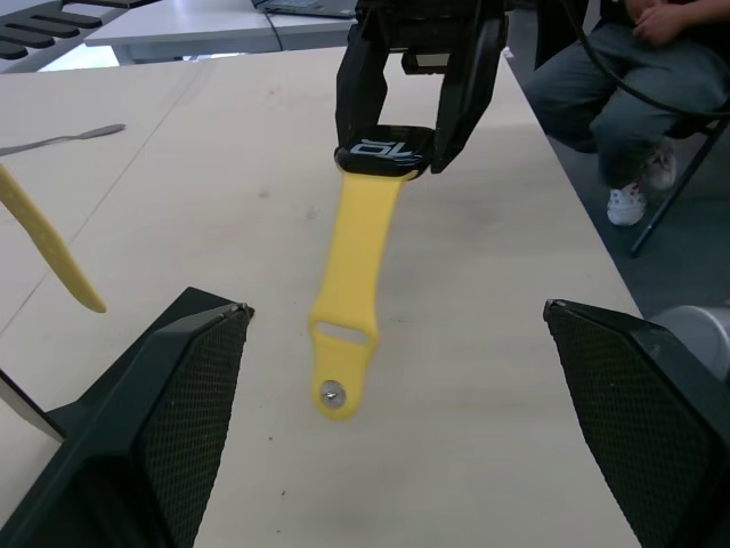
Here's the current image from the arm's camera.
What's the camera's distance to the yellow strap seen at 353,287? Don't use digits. fifteen centimetres
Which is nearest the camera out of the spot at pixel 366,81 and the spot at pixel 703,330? the spot at pixel 366,81
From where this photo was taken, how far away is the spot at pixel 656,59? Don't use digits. ninety-two centimetres
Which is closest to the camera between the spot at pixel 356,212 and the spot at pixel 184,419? the spot at pixel 184,419
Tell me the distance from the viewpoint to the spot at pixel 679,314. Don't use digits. thirty-five centimetres
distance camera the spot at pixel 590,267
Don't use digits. twenty-eight centimetres
